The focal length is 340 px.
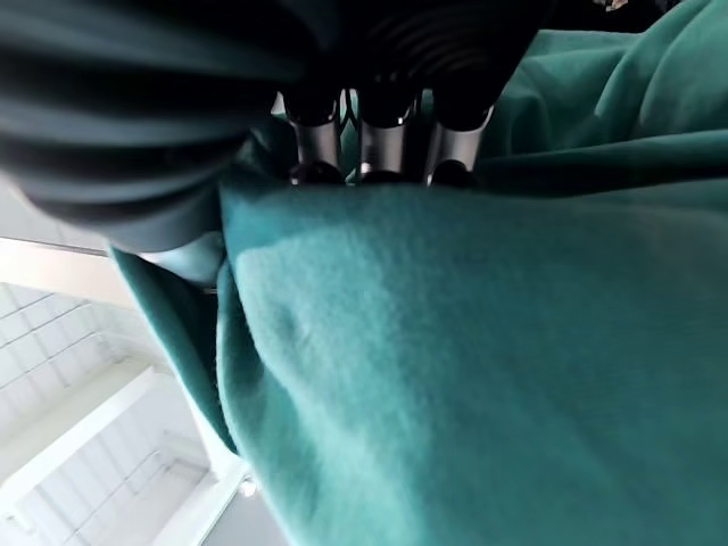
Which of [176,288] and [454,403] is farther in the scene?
[176,288]

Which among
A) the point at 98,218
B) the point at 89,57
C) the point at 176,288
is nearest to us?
the point at 89,57

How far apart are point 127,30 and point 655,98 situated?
131mm

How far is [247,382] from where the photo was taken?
0.078 meters

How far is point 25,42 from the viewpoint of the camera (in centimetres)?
3.8

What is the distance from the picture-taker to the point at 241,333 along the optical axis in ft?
0.265

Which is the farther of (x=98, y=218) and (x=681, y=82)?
(x=681, y=82)

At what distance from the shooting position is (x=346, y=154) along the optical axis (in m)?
0.112

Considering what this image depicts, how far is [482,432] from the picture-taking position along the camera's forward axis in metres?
0.053

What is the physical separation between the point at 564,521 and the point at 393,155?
7.5cm

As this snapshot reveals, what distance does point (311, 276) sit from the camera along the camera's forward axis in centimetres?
6.5

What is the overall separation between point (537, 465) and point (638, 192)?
0.206 ft

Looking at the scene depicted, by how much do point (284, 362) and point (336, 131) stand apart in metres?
0.053

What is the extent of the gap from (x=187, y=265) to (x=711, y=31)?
0.506 ft

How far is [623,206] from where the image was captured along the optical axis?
6.3cm

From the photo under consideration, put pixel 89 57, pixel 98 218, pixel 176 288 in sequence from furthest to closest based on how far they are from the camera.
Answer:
pixel 176 288, pixel 98 218, pixel 89 57

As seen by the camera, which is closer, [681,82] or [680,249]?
[680,249]

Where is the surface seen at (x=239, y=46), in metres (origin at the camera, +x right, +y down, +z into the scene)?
(-0.017, -0.035, 0.050)

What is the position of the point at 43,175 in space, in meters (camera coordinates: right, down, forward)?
(-0.048, -0.017, 0.052)

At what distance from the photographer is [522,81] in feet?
0.390

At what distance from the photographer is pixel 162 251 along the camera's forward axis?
78mm

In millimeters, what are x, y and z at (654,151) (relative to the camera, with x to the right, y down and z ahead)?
(75, -34, 85)

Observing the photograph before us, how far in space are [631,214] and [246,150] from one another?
7.7 centimetres
